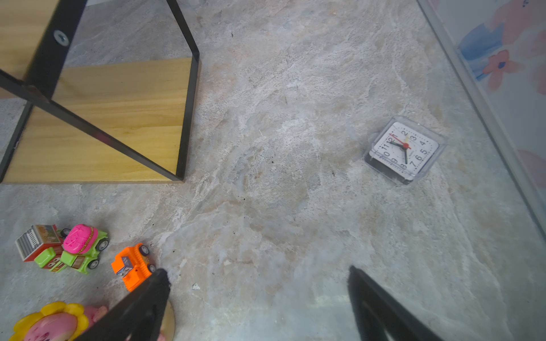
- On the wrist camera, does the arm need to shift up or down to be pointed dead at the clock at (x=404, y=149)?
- up
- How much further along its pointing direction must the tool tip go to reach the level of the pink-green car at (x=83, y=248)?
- about 9.8 cm
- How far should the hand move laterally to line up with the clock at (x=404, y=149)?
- 16.4 cm right
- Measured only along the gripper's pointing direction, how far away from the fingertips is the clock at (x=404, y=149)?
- about 13.6 cm
